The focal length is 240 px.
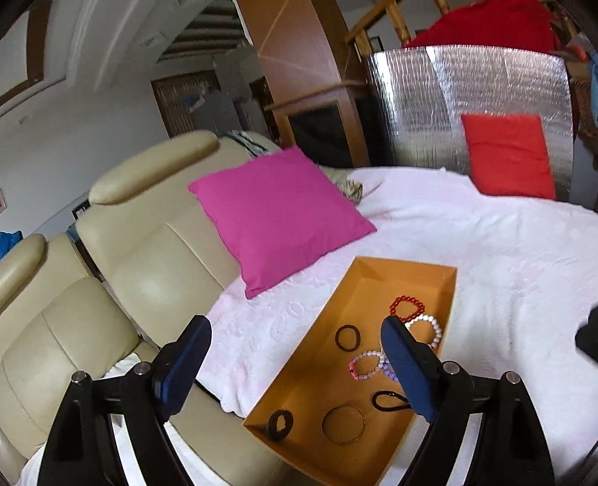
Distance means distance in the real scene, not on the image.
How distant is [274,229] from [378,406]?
0.441m

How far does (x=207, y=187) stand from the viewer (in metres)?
0.630

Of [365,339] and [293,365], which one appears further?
[365,339]

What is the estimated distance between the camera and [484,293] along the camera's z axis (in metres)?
0.355

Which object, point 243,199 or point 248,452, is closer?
point 248,452

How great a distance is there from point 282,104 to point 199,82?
4.317 metres

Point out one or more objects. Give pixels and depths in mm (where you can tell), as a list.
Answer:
- red bead bracelet [407, 308]
- white bead bracelet [429, 328]
- orange open box [326, 322]: 402 mm
- thin bangle [344, 425]
- dark ring [348, 337]
- white blanket [512, 258]

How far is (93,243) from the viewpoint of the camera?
1.777ft

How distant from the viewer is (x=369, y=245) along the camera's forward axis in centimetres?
61.7

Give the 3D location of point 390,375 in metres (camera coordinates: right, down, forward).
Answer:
(0.136, 0.192, 0.300)

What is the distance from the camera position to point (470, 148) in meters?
0.784

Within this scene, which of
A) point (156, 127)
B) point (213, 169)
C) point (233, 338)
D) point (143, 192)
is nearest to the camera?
point (233, 338)

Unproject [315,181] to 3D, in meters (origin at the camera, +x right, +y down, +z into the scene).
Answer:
(0.049, -0.179, 0.691)

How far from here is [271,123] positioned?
4.741 m

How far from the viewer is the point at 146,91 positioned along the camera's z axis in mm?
3104

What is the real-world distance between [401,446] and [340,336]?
227 millimetres

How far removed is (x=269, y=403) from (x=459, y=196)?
74.9 cm

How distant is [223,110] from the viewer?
3869 mm
